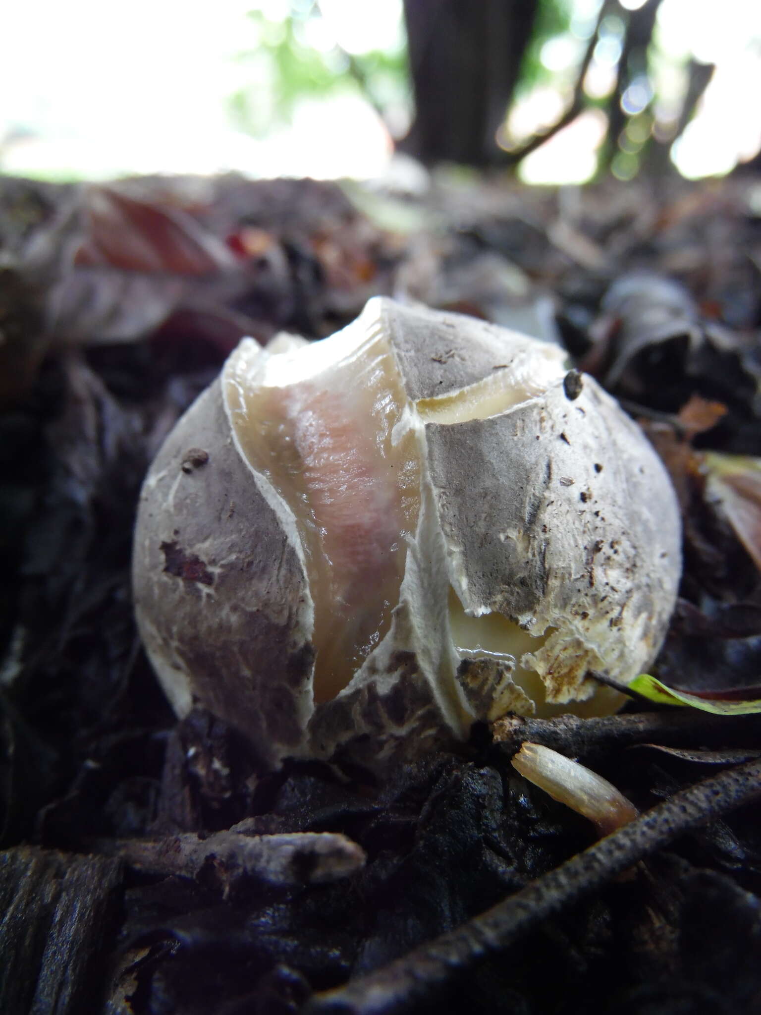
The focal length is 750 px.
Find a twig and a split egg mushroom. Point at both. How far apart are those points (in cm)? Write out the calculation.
Twig: pixel (242, 857), depth: about 6.0 cm
Split egg mushroom: pixel (401, 541), depth: about 6.5 cm
Difference across the image: about 2.8 cm
Depth difference = 6.5 - 6.0 = 0.5 cm
Distance = sqrt(difference across the image^2 + depth difference^2) = sqrt(2.8^2 + 0.5^2) = 2.8 cm
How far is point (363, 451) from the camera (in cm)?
6.9
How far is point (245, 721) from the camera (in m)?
0.07
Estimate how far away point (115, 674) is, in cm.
8.7
